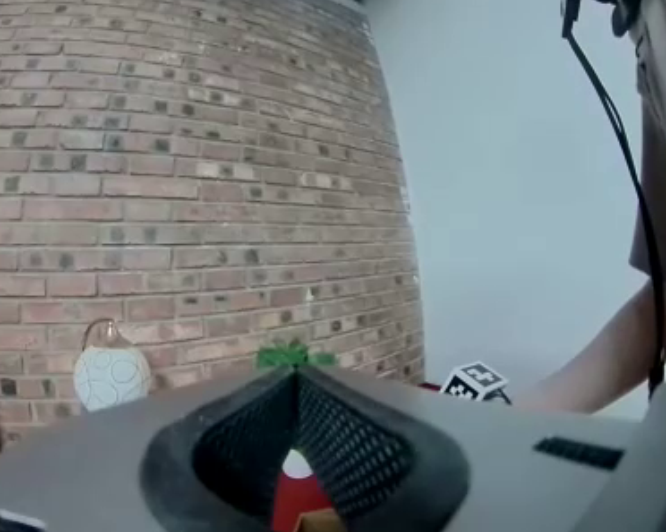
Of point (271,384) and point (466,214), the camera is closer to point (271,384).
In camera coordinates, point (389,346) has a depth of 100 cm.
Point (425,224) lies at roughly 110 cm from the camera.
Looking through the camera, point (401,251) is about 108 cm away.
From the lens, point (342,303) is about 88 cm away.
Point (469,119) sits 90 cm from the camera.
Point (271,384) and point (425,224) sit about 110 cm from each other.
